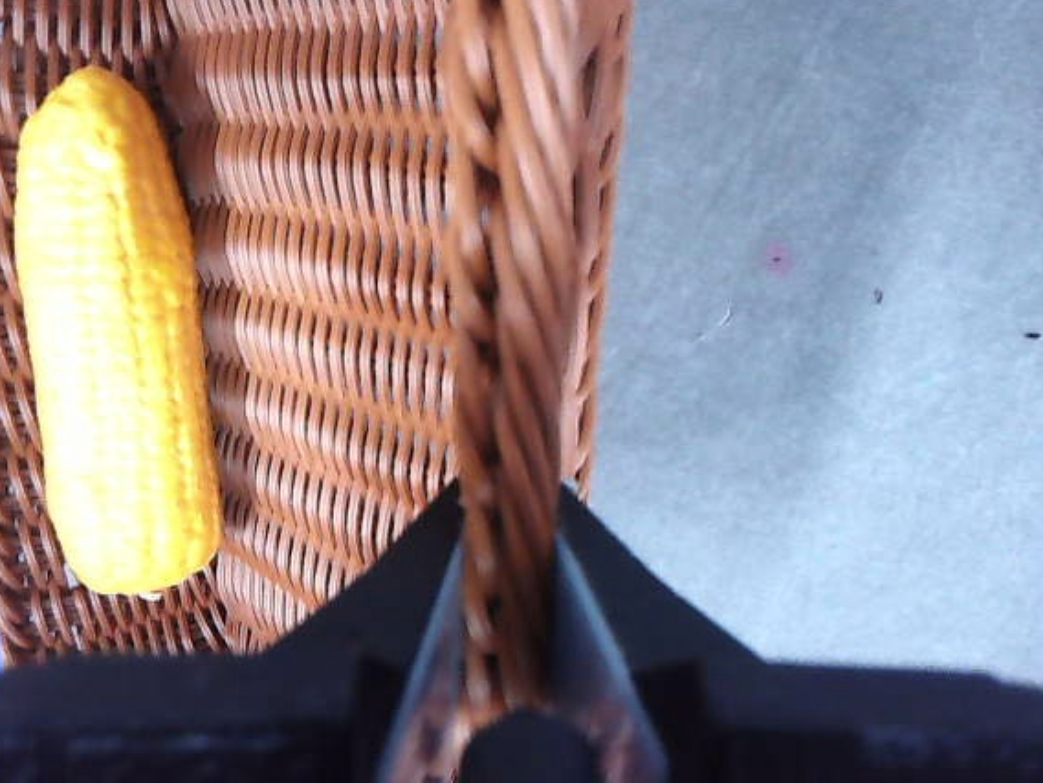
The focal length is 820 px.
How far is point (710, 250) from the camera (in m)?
0.304
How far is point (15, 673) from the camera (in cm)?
5.7
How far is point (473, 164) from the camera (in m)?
0.104
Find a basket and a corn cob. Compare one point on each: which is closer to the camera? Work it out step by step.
Basket: pixel (376, 215), depth ≈ 18.9 cm
Corn cob: pixel (114, 334), depth ≈ 21.2 cm
Comparison: 18.9 < 21.2
Closer to the camera: basket
